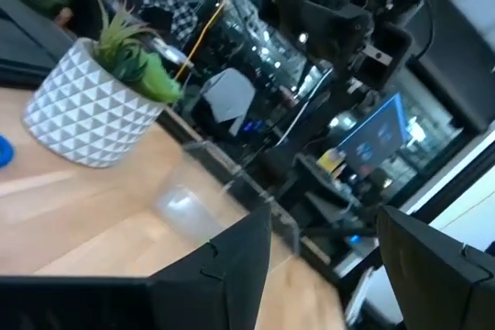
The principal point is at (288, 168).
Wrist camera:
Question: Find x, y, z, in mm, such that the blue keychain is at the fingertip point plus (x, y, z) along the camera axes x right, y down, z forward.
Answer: (-300, -28, 188)

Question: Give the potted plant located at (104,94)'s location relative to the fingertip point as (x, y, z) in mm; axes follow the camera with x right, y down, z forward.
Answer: (-235, -109, 249)

